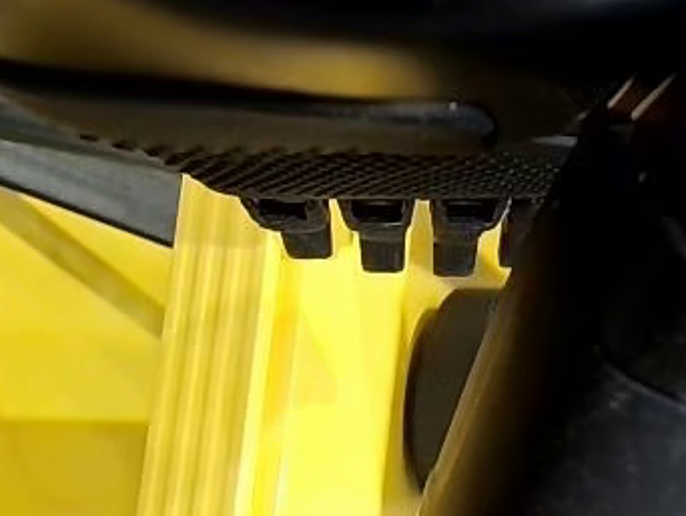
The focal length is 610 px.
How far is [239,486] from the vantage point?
23.0cm

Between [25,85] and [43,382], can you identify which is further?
[43,382]

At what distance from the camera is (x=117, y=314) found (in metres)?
0.657

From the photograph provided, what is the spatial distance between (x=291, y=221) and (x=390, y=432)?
19.8 centimetres

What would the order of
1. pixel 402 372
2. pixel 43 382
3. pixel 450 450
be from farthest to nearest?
pixel 43 382
pixel 402 372
pixel 450 450

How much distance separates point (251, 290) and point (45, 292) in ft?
1.374

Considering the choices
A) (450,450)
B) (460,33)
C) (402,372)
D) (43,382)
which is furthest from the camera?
(43,382)

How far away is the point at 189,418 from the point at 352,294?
0.088m

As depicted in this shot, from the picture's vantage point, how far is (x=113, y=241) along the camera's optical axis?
0.660 m

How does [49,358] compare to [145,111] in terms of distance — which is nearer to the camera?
[145,111]

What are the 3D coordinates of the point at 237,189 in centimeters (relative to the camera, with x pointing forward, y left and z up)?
(10.6, 1.7, 1.1)

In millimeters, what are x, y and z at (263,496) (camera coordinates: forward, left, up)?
(235, 31, -93)

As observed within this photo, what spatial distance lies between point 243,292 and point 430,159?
17.1 cm

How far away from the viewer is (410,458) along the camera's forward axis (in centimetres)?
33.8

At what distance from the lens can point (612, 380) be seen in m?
0.058

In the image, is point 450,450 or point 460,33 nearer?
point 460,33

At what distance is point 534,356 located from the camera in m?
0.065

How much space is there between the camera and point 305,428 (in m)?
0.252

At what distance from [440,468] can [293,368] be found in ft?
0.549

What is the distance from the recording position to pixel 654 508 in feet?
0.192

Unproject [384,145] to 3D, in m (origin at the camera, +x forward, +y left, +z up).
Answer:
(0.064, -0.004, 0.012)

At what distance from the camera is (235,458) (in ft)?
0.761

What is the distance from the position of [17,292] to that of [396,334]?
0.393m
